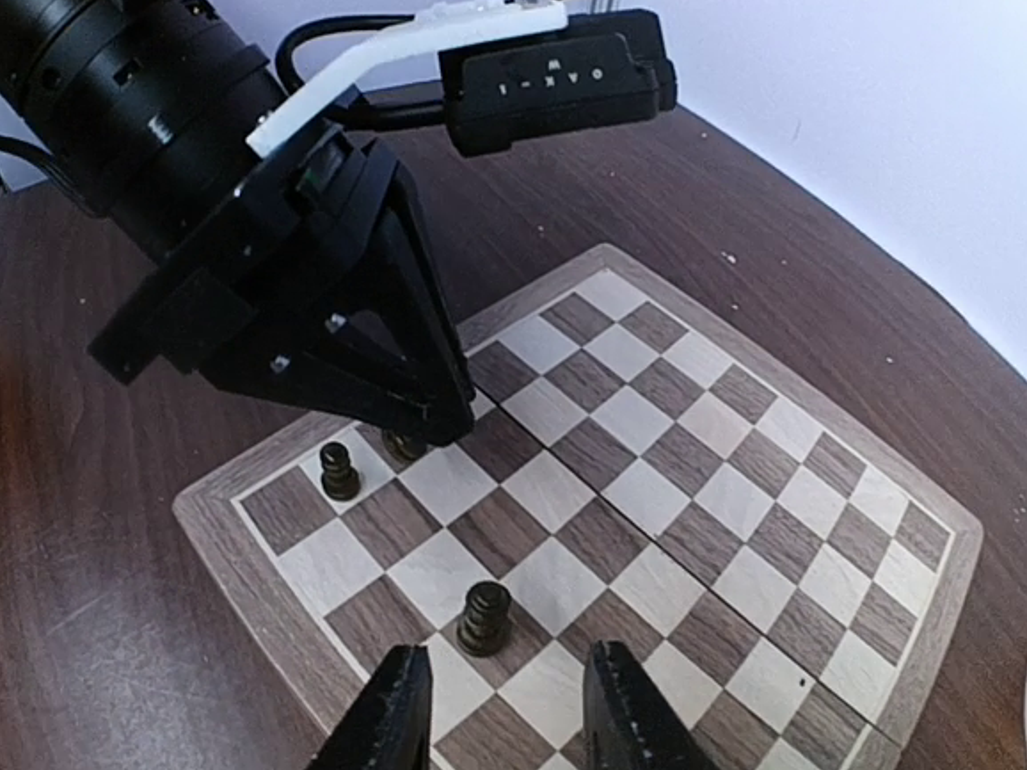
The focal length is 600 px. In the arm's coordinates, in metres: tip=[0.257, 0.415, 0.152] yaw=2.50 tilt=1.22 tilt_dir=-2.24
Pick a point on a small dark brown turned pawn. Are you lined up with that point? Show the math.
Small dark brown turned pawn: at (338, 473)
Going straight down, the gripper lands at: (478, 755)
Gap right in the picture ≈ -0.057 m
Gap up in the picture ≈ 0.098 m
Picture right, in the arm's axes = (cos(yaw), sin(yaw)) = (cos(2.50), sin(2.50)) = (-0.801, 0.598)
Picture up, in the arm's axes = (-sin(yaw), cos(yaw)) = (-0.598, -0.801)
Move = gap right * picture right + gap up * picture up = -0.057 * (-0.801, 0.598) + 0.098 * (-0.598, -0.801) = (-0.013, -0.113) m
New position = tip + move = (0.257, 0.415) + (-0.013, -0.113) = (0.244, 0.302) m
Length of the move = sqrt((-0.013)^2 + (-0.113)^2) = 0.114 m
Lined up (within 0.02 m)? 0.114 >= 0.02, so no
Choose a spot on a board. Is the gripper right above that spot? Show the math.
Board: at (665, 497)
Going straight down, the gripper lands at: (478, 755)
Gap right in the picture ≈ 0.078 m
Gap up in the picture ≈ 0.106 m
Picture right, in the arm's axes = (cos(yaw), sin(yaw)) = (cos(2.50), sin(2.50)) = (-0.801, 0.598)
Picture up, in the arm's axes = (-sin(yaw), cos(yaw)) = (-0.598, -0.801)
Move = gap right * picture right + gap up * picture up = 0.078 * (-0.801, 0.598) + 0.106 * (-0.598, -0.801) = (-0.126, -0.038) m
New position = tip + move = (0.257, 0.415) + (-0.126, -0.038) = (0.131, 0.377) m
Length of the move = sqrt((-0.126)^2 + (-0.038)^2) = 0.132 m
Lined up (within 0.02 m)? 0.132 >= 0.02, so no
